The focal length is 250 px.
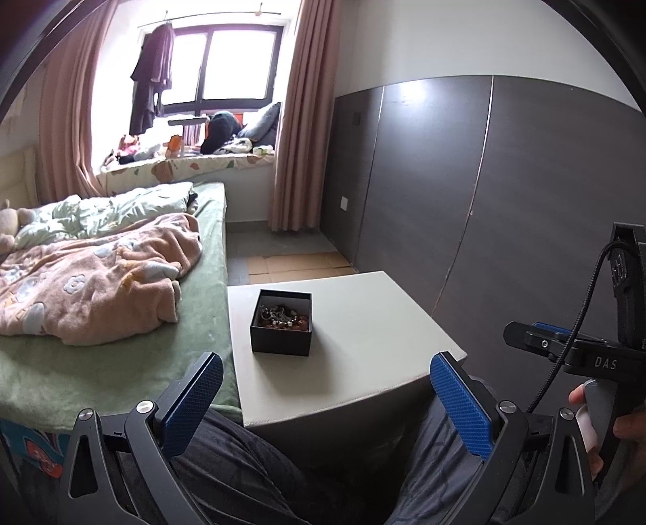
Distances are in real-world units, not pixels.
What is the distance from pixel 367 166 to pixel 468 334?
3.433 ft

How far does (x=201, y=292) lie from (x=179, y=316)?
9.3cm

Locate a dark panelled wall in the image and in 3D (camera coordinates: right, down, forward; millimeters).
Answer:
(505, 182), at (557, -304, 575)

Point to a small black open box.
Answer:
(282, 323)

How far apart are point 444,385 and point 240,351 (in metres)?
0.369

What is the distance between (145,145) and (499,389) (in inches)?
120.16

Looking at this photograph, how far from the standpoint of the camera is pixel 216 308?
1.606 ft

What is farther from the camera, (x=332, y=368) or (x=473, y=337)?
(x=473, y=337)

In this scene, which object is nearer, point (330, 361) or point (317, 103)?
point (330, 361)

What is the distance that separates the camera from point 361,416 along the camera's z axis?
0.358 m

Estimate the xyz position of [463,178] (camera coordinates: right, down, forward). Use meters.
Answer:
(0.493, -0.363, 0.733)

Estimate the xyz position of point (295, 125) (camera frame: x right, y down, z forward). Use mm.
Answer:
(-206, -1079, 1480)

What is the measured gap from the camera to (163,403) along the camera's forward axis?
0.068 m

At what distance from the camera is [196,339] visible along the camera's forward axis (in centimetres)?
40.5

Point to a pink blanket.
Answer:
(93, 279)

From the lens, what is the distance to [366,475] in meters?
0.365

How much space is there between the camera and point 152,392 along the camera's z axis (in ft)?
0.957

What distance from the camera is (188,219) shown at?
0.759 metres

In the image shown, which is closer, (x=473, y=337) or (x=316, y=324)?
(x=316, y=324)

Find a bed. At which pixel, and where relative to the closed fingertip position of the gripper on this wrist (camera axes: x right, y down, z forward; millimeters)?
[202,259], offset (-353, -97, 524)

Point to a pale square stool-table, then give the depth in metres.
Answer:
(363,343), 0.453 metres

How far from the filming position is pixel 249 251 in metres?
1.655
